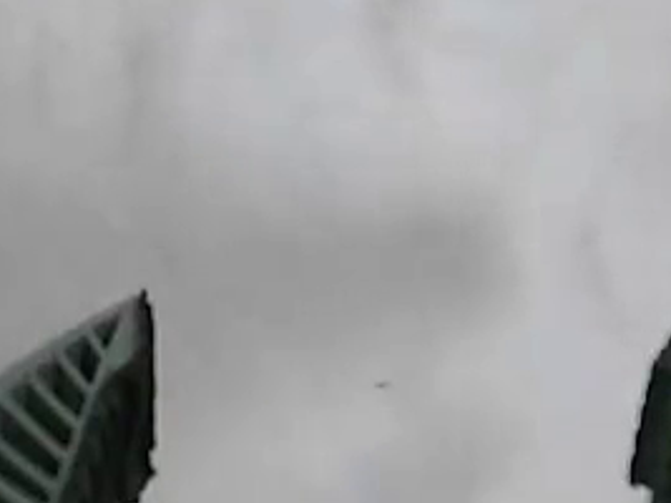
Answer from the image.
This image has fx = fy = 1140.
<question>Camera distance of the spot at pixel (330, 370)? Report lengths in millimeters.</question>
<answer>140 mm</answer>
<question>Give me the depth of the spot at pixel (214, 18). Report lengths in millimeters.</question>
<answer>133 mm</answer>
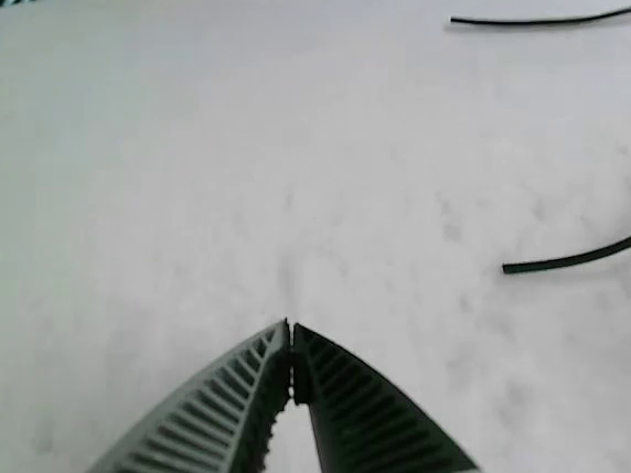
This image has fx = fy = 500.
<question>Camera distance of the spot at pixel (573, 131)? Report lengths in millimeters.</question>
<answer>198 mm</answer>
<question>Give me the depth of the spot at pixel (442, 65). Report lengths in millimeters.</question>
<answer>222 mm</answer>
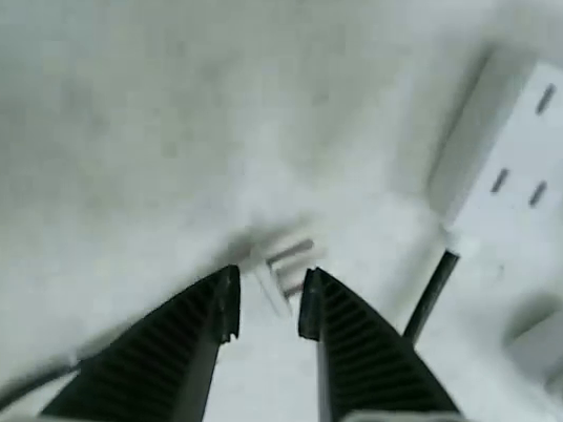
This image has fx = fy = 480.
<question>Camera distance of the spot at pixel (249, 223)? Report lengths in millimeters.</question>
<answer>154 mm</answer>
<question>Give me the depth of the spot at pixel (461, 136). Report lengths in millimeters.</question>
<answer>146 mm</answer>
